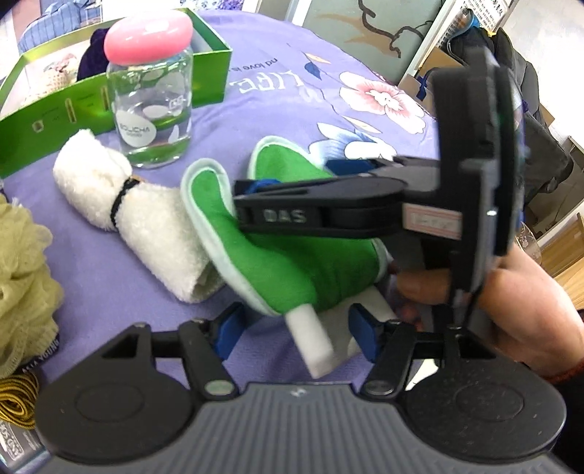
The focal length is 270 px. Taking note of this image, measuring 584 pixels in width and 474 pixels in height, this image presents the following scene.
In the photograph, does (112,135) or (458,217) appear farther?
(112,135)

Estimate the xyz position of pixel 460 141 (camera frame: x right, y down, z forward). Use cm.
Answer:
(5.7, -3.6, 8.0)

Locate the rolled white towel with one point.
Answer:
[139,215]

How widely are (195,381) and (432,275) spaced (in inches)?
4.43

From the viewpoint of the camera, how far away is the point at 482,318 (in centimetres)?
12.1

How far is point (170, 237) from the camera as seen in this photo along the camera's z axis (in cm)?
14.3

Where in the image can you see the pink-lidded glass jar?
(153, 102)

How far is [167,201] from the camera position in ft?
0.502

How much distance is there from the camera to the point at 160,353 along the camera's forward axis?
3.34 inches

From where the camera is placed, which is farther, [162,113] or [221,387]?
[162,113]

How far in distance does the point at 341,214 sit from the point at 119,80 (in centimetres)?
17.4

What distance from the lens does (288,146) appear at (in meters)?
0.228

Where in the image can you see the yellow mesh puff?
[22,284]

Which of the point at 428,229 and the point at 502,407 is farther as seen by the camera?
the point at 428,229

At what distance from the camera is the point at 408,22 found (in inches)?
29.39

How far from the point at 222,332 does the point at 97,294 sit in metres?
0.101

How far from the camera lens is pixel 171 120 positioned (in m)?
0.177

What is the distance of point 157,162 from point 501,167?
236 mm

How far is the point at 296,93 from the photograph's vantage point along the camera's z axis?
0.316 meters

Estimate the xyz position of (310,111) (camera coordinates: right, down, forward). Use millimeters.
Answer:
(12, -161, 307)
